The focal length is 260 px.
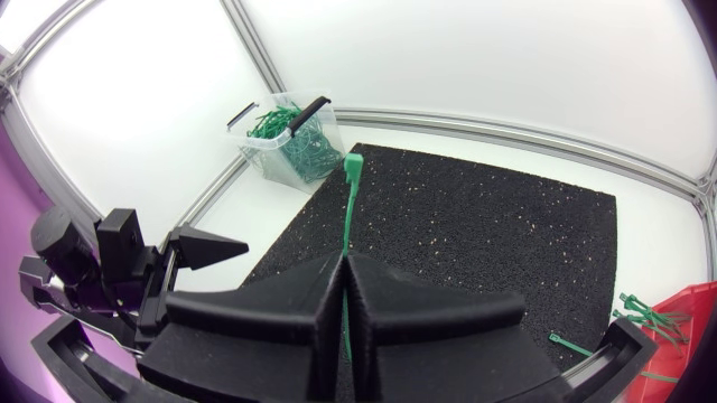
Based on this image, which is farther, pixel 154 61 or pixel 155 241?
pixel 155 241

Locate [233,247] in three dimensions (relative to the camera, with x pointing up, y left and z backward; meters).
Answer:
(-0.061, 0.119, -0.241)

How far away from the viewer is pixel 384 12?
44.2 cm

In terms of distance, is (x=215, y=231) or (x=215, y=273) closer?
(x=215, y=273)

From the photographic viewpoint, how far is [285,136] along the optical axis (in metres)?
0.439

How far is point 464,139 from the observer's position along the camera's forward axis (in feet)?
1.716

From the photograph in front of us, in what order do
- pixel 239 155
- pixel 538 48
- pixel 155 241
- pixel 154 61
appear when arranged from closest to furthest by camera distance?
pixel 538 48 → pixel 154 61 → pixel 155 241 → pixel 239 155

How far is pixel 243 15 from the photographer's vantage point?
2.030 feet

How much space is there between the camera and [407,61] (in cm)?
51.4

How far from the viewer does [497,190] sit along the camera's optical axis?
38.9cm

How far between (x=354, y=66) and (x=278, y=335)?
669 millimetres

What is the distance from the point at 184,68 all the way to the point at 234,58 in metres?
0.175

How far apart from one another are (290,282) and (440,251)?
1.128ft

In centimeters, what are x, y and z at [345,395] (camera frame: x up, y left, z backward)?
(-27.3, 0.3, -25.4)

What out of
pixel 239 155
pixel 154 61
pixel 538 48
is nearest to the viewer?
pixel 538 48

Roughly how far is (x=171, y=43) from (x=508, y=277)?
934 mm

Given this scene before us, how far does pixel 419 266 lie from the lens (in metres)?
0.356

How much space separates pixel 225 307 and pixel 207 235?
23.4 centimetres

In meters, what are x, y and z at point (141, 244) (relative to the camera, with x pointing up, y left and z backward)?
(-0.054, 0.198, -0.181)

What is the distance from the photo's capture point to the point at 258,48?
702mm

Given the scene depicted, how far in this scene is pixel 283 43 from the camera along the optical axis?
0.666m

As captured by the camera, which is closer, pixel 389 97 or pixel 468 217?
pixel 468 217

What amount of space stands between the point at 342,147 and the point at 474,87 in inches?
13.15
